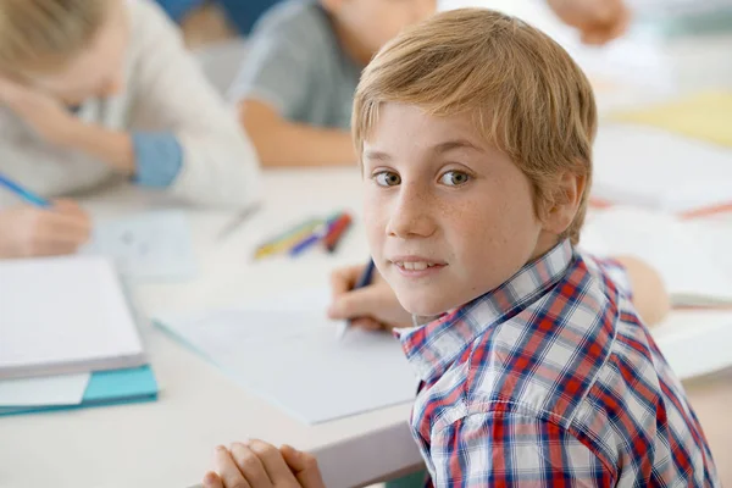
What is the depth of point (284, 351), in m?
1.226
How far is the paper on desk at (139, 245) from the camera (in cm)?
149.3
